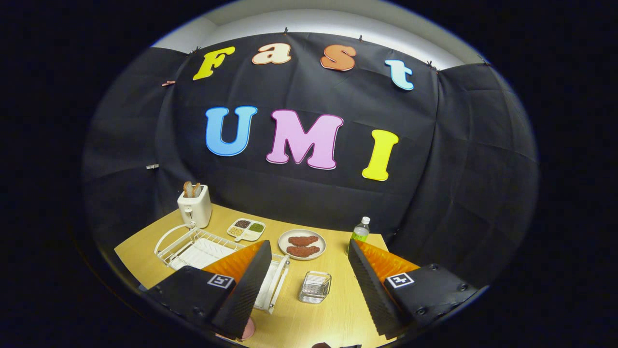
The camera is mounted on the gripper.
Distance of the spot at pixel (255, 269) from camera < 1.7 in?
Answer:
no
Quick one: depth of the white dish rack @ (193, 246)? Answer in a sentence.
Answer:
The z-distance from the camera to the white dish rack @ (193, 246) is 41.9 cm.
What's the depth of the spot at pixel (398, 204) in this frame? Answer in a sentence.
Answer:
From the lens, the spot at pixel (398, 204) is about 82.4 cm away.
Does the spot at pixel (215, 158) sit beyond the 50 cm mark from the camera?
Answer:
yes
